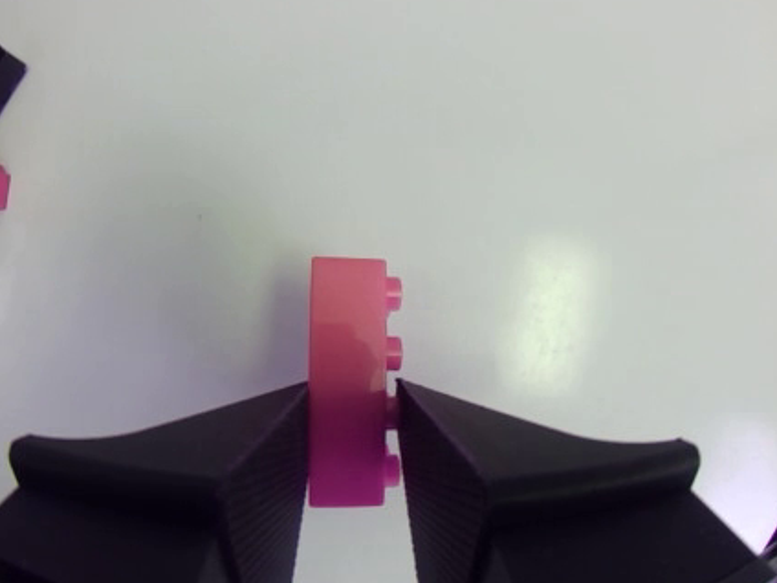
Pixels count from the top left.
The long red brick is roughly 0.023 m across.
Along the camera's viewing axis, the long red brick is 0.119 m out.
